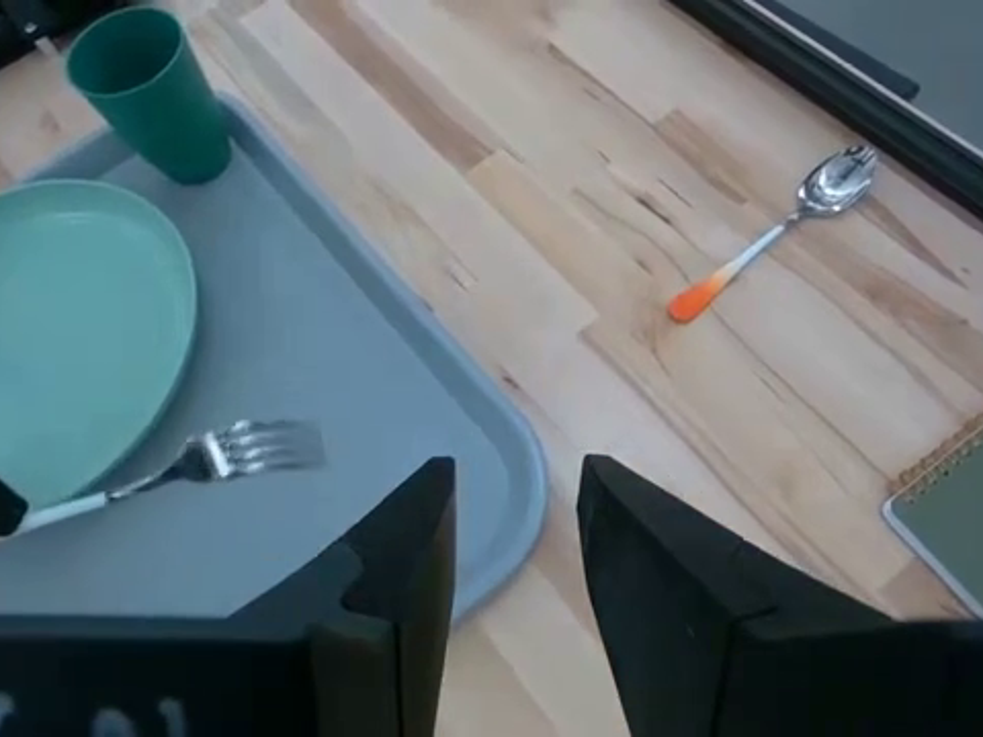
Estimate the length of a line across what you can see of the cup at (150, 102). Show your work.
Physical span ≈ 7.2 cm
Edge pixels: (117, 133), (196, 62)
Span in the image = sqrt((196 - 117)^2 + (133 - 62)^2) = 106 px
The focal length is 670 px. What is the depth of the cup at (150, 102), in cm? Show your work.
Depth = focal length * physical span / span in the image = 670 * 7.2 / 106 = 45.5 cm
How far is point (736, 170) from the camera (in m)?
0.456
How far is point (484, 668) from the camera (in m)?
0.354
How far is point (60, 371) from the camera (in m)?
0.452
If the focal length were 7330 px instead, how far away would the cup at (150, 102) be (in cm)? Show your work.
Depth = focal length * physical span / span in the image = 7330 * 7.2 / 106 = 497.9 cm
